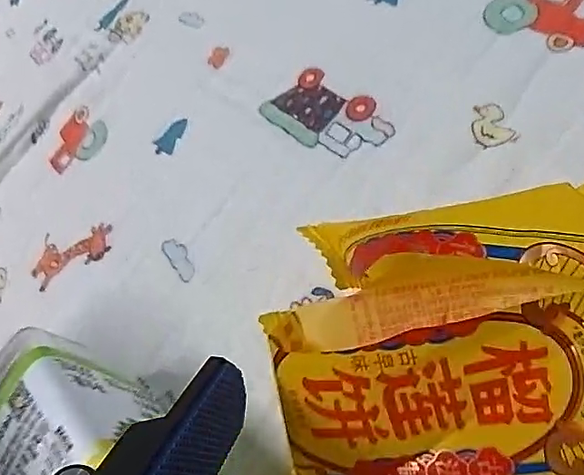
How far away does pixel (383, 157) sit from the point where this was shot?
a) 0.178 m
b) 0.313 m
a)
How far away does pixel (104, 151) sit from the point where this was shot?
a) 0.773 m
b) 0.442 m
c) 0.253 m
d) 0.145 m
c)
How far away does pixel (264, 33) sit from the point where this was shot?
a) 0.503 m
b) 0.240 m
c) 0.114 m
b)
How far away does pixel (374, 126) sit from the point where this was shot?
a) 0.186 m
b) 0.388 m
a)
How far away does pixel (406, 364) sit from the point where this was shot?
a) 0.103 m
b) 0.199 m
a)
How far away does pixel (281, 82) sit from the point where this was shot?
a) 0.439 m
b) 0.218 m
b)
